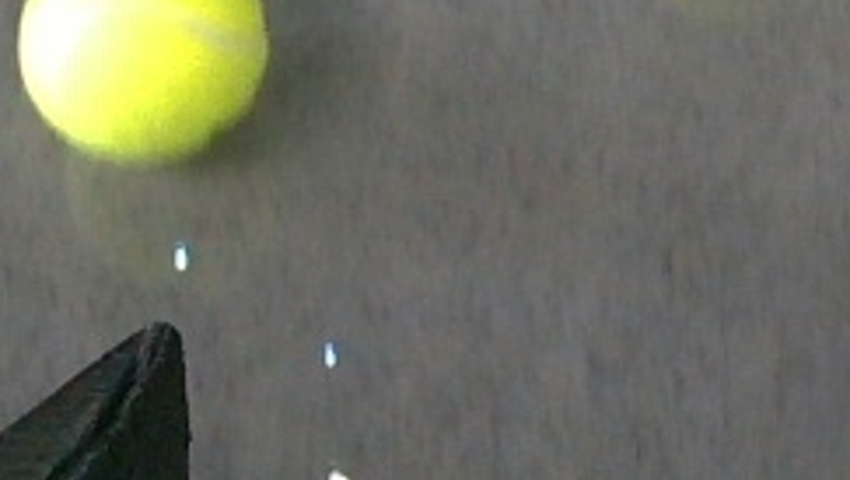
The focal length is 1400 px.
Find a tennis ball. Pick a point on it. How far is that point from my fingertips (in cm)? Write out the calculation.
Where the fingertips would meet: at (740, 388), depth ≈ 10.2 cm
Tennis ball: at (141, 19), depth ≈ 37.6 cm
Ahead = object depth − fingertip depth = 37.6 − 10.2 = 27.4 cm
Right of the fingertips ≈ -13.7 cm
Down from the fingertips ≈ -4.1 cm
Straight-line distance = √(ahead² + right² + down²) = √(27.4² + (-13.7)² + (-4.1)²) = 30.9 cm
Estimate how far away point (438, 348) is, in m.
0.377
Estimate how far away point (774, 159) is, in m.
0.435
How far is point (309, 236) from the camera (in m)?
0.396
